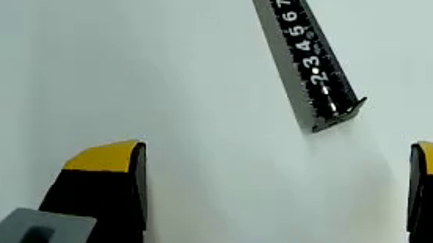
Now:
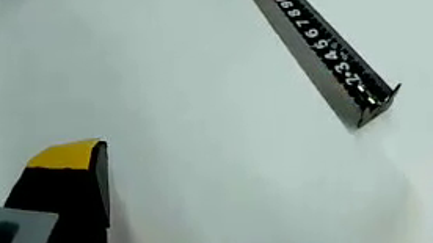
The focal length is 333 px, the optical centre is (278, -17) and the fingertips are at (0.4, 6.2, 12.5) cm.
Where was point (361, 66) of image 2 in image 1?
[332, 65]
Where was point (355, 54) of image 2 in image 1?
[329, 49]
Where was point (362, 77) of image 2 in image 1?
[330, 78]
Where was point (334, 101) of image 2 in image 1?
[295, 98]
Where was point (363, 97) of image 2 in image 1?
[324, 102]
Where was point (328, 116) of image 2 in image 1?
[288, 114]
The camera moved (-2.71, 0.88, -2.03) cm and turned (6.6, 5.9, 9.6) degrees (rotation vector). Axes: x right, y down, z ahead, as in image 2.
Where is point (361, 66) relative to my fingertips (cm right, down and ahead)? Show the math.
In image 1: (332, 65)
Lens distortion: small
Without the rotation = (332, 65) rotated by (-6.6, -5.9, -9.6) degrees = (315, 98)
Disparity in x = 315 - 361 = -46 px
Pixels from centre = 315 - 278 = 37 px
Depth = (focal length · move right - pixels from centre · move ahead) / disparity = (333 · (-2.71) - 37 · (-2.03)) / (-46) = (-902.43 - (-75.11)) / (-46) = -827.32 / (-46) = 18.0 cm
Right of the camera ≈ 4.7 cm
Down from the camera ≈ 4.7 cm
Offset = (right, down, depth) - fingertips = (4.7, 4.7, 18.0) - (0.4, 6.2, 12.5) = (4.3, -1.5, 5.5) cm
Would the fingertips close on that exact spot? no
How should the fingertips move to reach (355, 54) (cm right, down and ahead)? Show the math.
In image 1: (329, 49)
Lens distortion: small
Without the rotation = (329, 49) rotated by (-6.6, -5.9, -9.6) degrees = (309, 82)
Disparity in x = 309 - 355 = -46 px
Pixels from centre = 309 - 278 = 31 px
Depth = (focal length · move right - pixels from centre · move ahead) / disparity = (333 · (-2.71) - 31 · (-2.03)) / (-46) = (-902.43 - (-62.93)) / (-46) = -839.5 / (-46) = 18.2 cm
Right of the camera ≈ 4.3 cm
Down from the camera ≈ 4.0 cm
Offset = (right, down, depth) - fingertips = (4.3, 4.0, 18.2) - (0.4, 6.2, 12.5) = (3.9, -2.2, 5.7) cm
Would the fingertips close on that exact spot? no
